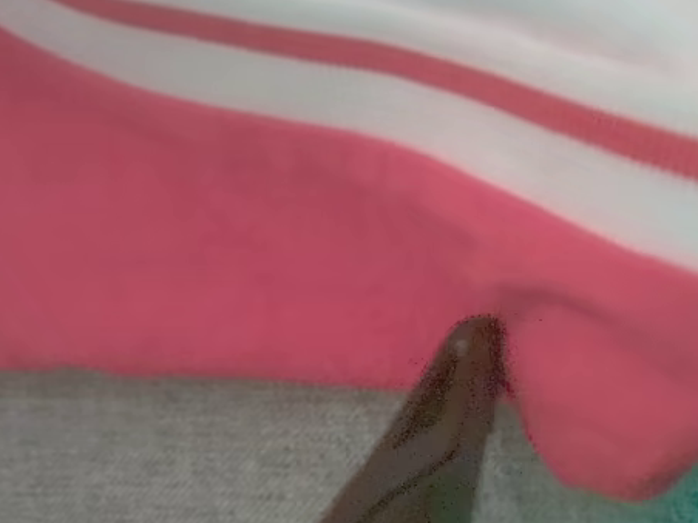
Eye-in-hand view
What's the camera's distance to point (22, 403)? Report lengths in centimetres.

14.0 cm, roughly.

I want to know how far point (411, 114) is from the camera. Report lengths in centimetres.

I'd say 9.8 cm.

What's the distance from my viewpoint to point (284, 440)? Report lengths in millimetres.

Approximately 119 mm.

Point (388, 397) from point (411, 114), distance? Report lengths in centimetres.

roughly 4.2 cm

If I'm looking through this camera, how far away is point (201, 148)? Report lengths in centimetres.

12.1 cm.

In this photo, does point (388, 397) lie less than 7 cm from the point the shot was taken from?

no

